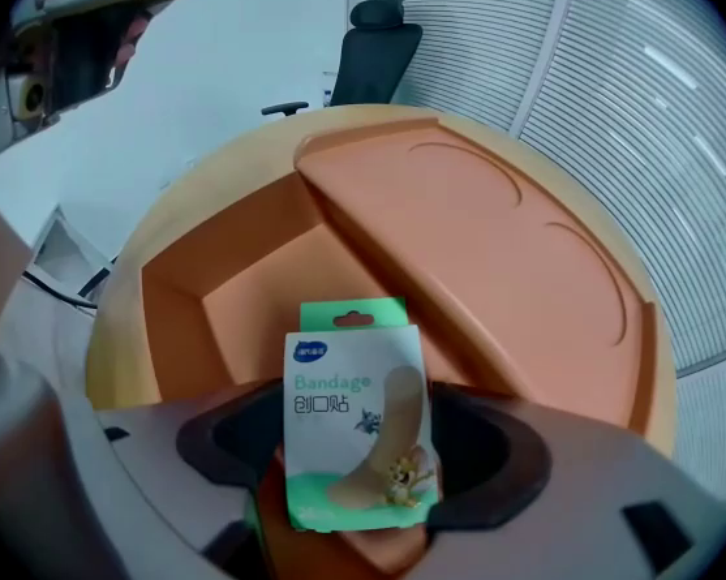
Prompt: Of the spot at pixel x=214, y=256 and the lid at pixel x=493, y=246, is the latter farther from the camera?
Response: No

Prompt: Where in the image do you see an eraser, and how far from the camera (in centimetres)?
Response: I can't see the eraser here.

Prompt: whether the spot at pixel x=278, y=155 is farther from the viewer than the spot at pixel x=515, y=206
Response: Yes

